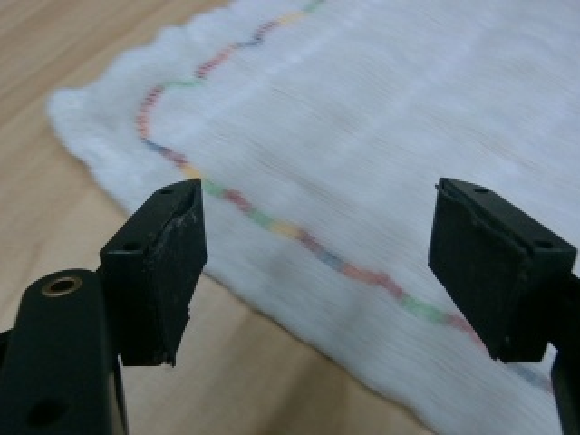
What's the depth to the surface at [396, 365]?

12.2cm or so.

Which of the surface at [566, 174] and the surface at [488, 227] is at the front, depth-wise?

The surface at [488, 227] is closer to the camera.

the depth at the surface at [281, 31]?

18.7cm from the camera.

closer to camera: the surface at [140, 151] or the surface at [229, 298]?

It's the surface at [229, 298].

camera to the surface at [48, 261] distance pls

Looks like 13.7cm.

